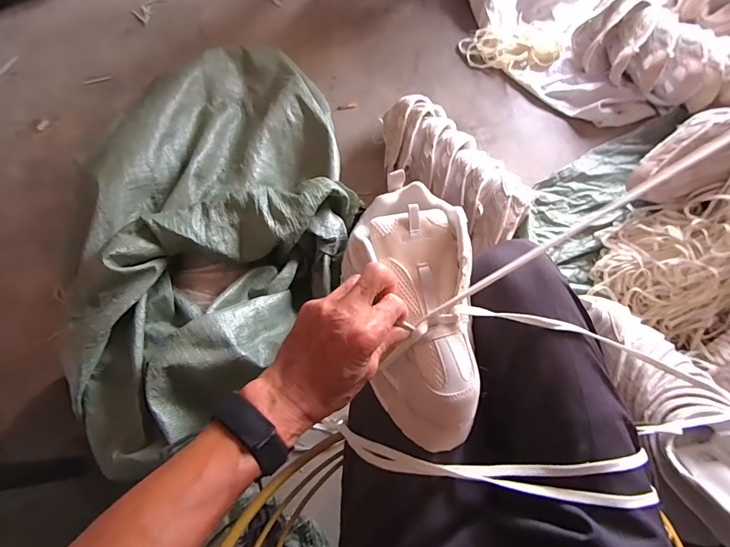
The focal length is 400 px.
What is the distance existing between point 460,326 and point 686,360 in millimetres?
597

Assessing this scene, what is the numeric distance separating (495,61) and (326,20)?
1.705 ft

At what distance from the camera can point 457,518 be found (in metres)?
0.362

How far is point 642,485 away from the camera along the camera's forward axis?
0.368 meters

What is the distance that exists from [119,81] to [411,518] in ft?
4.406

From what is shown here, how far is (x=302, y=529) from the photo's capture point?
2.325 feet

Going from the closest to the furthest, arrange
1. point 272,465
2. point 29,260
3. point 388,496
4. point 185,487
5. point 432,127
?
point 185,487, point 272,465, point 388,496, point 432,127, point 29,260

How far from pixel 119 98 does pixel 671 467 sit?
4.948 feet

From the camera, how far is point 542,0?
1.150m

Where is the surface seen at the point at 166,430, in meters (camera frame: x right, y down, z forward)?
(-0.304, 0.241, 0.614)

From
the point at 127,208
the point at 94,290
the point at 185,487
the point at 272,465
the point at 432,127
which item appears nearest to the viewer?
the point at 185,487

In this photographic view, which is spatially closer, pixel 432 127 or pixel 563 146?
pixel 432 127

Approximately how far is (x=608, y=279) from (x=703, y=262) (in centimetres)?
16.3

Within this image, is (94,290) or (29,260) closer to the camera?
(94,290)

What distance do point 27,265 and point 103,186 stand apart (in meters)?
0.499

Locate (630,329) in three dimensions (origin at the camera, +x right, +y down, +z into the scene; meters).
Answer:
(0.487, 0.103, 0.733)

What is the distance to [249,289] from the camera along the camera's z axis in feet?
2.541

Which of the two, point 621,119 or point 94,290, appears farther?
point 621,119

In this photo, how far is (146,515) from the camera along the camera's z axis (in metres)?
0.231

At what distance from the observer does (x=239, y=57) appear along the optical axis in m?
0.936

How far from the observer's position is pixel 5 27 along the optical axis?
125.9 centimetres

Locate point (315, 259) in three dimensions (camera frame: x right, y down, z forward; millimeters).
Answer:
(-98, -28, 802)

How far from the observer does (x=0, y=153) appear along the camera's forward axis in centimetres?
104.4
